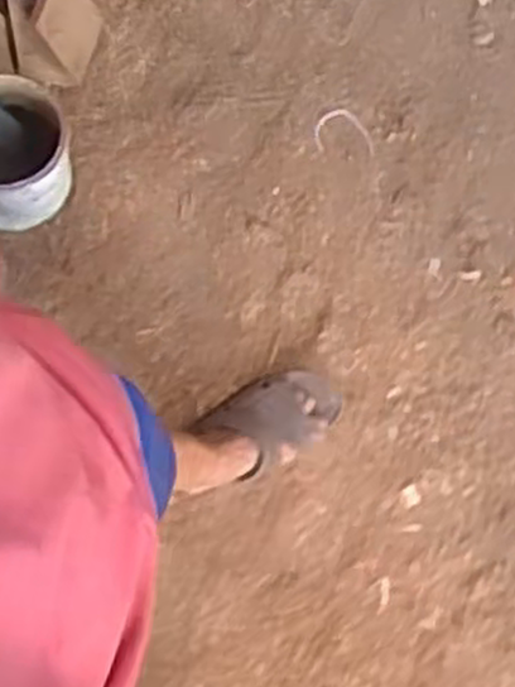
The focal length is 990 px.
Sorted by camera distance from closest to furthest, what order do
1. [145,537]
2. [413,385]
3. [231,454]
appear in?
[145,537], [231,454], [413,385]

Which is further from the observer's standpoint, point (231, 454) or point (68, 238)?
point (68, 238)

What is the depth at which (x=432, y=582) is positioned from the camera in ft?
4.719

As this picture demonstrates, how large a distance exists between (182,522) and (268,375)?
0.235 metres

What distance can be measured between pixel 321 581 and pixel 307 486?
0.128 meters

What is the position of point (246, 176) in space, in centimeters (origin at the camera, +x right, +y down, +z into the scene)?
(-1.7, -26.1, 151.7)

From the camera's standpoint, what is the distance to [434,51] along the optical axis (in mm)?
1590

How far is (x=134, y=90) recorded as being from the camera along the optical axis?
1528 millimetres

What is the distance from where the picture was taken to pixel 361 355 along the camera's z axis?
4.844 feet

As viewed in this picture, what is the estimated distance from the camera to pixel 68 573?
0.462 metres

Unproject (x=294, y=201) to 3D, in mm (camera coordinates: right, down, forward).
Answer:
(58, -221, 1518)

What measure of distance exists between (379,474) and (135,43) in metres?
0.761

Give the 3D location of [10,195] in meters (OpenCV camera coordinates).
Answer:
(-0.332, -0.200, 1.320)

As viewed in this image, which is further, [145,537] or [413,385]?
[413,385]

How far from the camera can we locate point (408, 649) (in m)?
1.422

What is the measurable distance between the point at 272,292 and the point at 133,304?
0.208m

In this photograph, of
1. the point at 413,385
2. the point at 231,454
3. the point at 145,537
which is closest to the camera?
the point at 145,537

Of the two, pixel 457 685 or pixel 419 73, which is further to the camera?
pixel 419 73

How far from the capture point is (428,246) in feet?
5.015

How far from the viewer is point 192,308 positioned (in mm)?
1472

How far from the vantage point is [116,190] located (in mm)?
1495

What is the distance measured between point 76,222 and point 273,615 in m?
0.627

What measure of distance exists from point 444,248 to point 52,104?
633 mm
